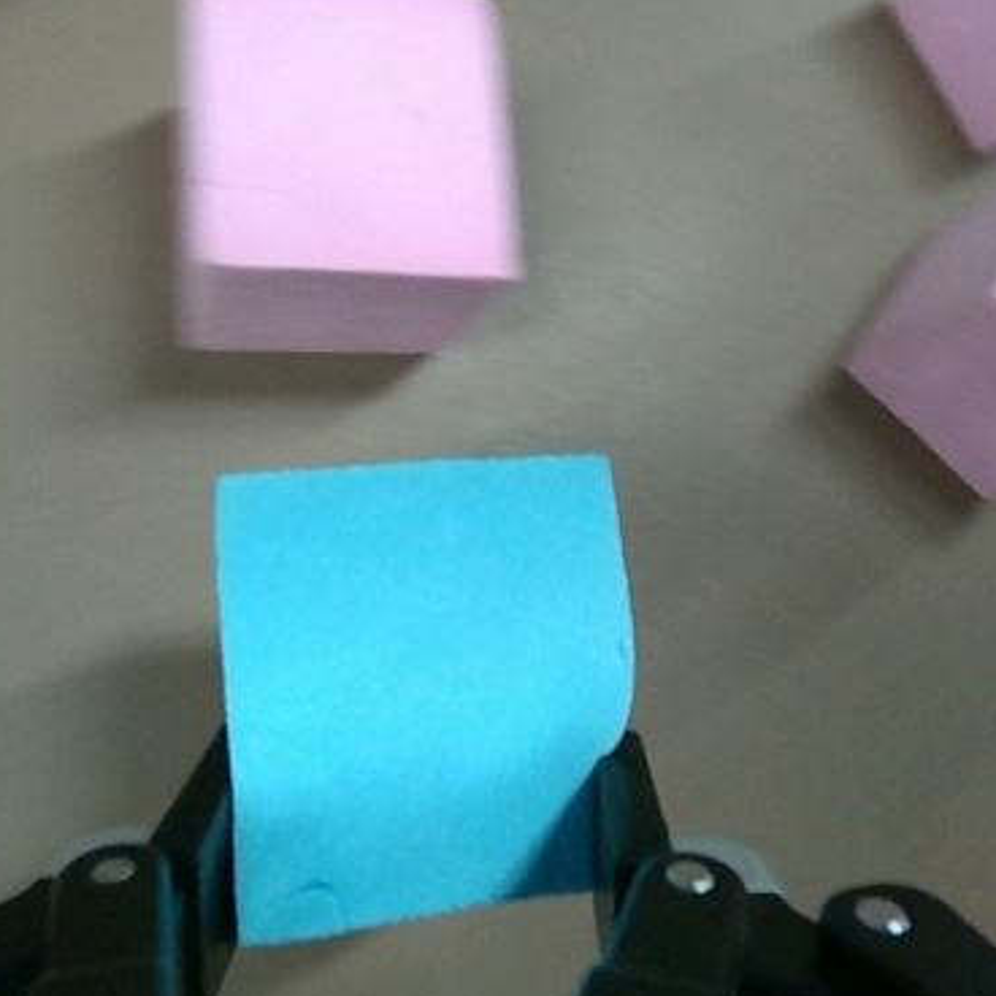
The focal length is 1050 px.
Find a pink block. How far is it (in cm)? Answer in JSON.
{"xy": [350, 161], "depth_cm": 20.1}
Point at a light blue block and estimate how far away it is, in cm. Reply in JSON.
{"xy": [426, 634], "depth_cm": 13.9}
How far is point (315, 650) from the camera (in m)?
0.136
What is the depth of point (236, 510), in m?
0.140
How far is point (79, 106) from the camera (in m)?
0.247
